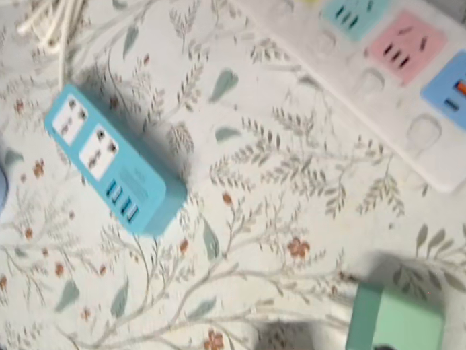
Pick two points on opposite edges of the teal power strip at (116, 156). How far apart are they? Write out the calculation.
True size ≈ 5.5 cm
Endpoints: (90, 184), (136, 136)
Apparent size = √((136 − 90)² + (184 − 136)²) = 66 px
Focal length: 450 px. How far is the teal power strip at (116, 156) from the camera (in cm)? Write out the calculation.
Depth = focal length × true size ÷ apparent size = 450 × 5.5 ÷ 66 = 37.5 cm
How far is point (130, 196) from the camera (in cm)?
36.2
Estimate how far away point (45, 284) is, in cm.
42.5
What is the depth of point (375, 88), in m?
0.282
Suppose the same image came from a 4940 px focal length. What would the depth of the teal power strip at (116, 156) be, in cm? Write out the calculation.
Depth = focal length × true size ÷ apparent size = 4940 × 5.5 ÷ 66 = 411.7 cm
